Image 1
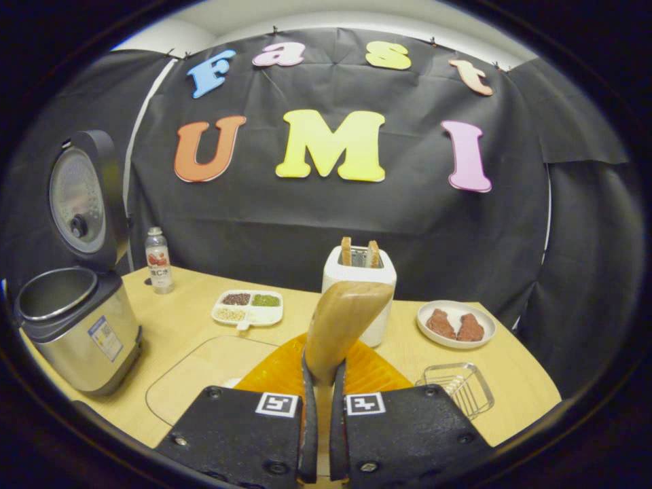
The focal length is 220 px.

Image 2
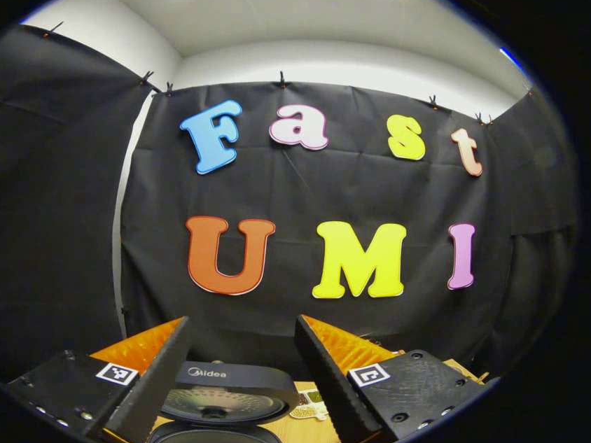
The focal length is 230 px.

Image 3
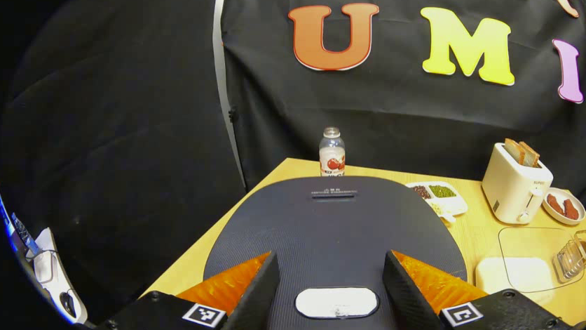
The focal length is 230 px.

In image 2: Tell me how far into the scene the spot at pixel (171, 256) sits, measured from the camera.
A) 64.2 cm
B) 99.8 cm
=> A
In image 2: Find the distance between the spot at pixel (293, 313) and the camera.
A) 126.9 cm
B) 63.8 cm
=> B
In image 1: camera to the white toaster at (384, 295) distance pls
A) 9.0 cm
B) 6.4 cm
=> A
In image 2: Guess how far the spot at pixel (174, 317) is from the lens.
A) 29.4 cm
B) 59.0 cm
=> B
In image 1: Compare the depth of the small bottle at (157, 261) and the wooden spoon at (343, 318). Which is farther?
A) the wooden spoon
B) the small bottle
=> B
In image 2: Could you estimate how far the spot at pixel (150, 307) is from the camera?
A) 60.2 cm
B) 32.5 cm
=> A
